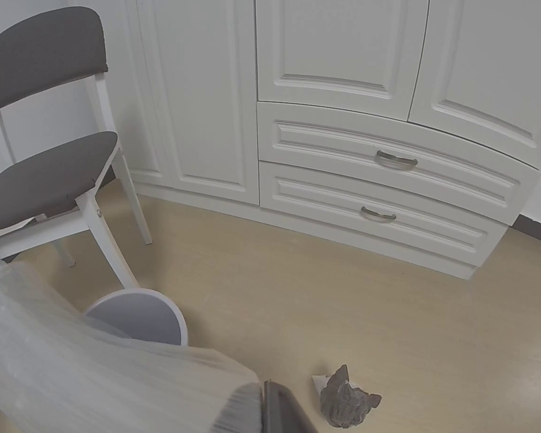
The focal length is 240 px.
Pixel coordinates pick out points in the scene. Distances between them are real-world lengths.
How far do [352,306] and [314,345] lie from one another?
17.2cm

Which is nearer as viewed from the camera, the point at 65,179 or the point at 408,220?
the point at 65,179

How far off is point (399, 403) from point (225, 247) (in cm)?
69.4

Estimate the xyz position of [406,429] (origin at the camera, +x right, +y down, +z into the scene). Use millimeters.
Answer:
(310, 447, 363)

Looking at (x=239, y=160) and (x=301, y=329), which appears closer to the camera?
(x=301, y=329)

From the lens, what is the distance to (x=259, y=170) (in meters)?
0.81

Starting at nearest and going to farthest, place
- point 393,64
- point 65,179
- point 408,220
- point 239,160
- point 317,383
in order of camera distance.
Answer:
point 65,179, point 317,383, point 393,64, point 408,220, point 239,160

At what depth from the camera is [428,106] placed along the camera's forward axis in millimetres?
518

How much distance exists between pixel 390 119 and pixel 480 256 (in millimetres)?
518

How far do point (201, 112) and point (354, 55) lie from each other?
482 millimetres

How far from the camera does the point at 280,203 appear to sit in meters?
0.86

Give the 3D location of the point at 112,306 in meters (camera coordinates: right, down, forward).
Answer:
(-0.297, 0.158, 0.380)

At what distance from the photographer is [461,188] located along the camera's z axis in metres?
0.57

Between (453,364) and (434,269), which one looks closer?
(453,364)

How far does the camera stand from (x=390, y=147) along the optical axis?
0.60 meters

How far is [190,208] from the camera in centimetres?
104.0

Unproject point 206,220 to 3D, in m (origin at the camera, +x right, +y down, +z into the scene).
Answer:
(-0.258, 0.011, 0.970)

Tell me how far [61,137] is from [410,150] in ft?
4.69

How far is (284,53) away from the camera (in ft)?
1.90

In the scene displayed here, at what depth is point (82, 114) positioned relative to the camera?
40.29 inches

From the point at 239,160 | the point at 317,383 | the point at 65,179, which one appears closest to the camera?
the point at 65,179

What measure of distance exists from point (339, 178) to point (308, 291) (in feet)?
1.13

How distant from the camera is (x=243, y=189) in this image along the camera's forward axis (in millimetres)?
883
